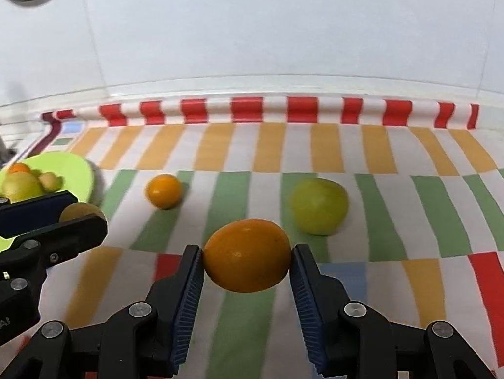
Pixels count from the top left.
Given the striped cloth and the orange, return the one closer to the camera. the orange
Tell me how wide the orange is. around 3.4 centimeters
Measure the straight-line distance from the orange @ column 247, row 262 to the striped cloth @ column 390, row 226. around 20.0 centimeters
